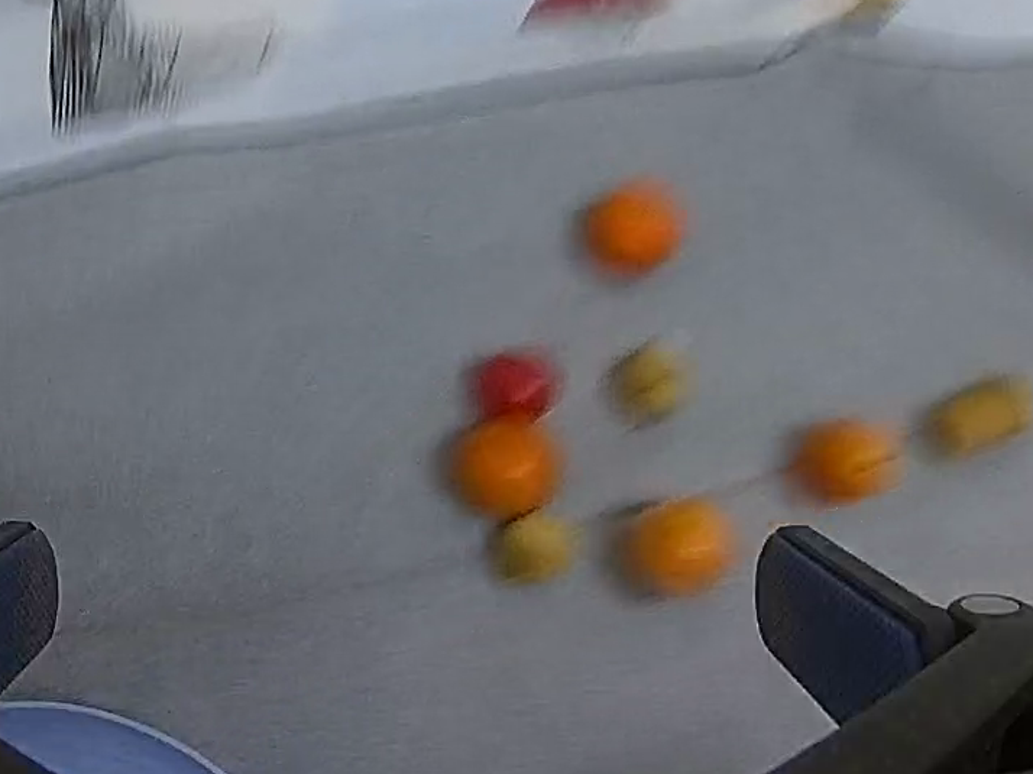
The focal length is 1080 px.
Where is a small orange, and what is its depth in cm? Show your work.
Pixel: (504, 466)
Edge pixels: (452, 468), (559, 468)
Size in the image = 559 - 452 = 107 px
Actual size ≈ 4.0 cm
Distance from the camera = focal length × actual size / size in the image = 1080 × 4.0 / 107 = 40.4 cm
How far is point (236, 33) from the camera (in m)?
0.496
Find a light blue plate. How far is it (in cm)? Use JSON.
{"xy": [142, 773], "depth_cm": 32.6}
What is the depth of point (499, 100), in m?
0.484
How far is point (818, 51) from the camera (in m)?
0.492
